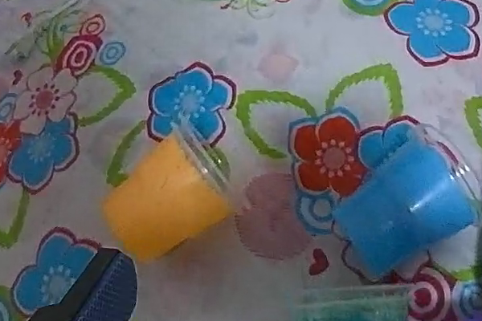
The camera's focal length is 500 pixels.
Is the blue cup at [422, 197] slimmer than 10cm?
yep
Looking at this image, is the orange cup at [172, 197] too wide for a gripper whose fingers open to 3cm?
yep
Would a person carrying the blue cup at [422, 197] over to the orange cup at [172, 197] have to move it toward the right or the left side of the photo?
left
